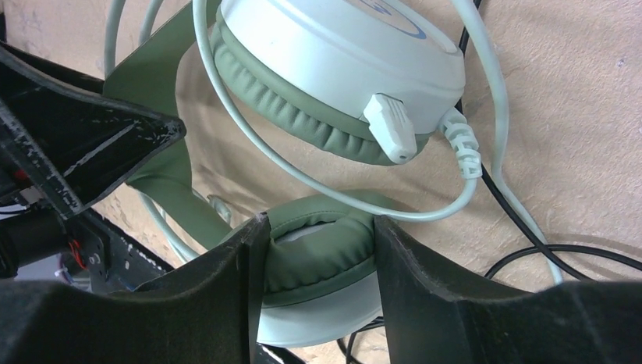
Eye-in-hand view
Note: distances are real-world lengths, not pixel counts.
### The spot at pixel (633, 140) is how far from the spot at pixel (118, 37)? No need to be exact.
Best guess: 37 cm.

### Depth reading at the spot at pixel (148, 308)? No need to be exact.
Depth: 5 cm.

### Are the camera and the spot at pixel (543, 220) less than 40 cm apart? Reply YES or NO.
YES

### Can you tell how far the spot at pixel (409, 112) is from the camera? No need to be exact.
That's 12 cm.

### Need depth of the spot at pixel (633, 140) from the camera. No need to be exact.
Approximately 14 cm.

